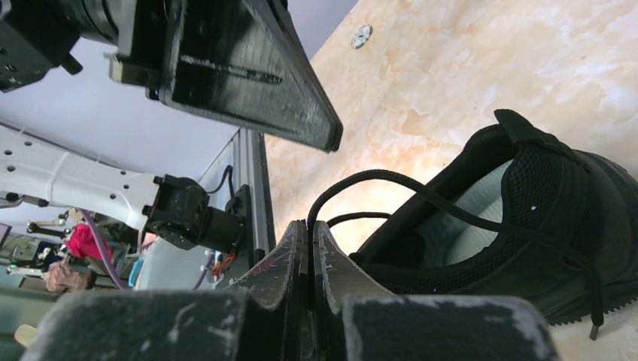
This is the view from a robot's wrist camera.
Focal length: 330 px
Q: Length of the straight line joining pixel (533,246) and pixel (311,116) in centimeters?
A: 11 cm.
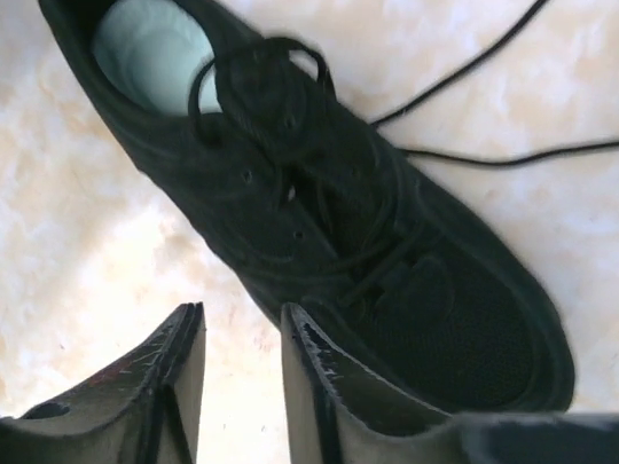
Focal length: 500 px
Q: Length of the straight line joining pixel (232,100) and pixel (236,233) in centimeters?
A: 5 cm.
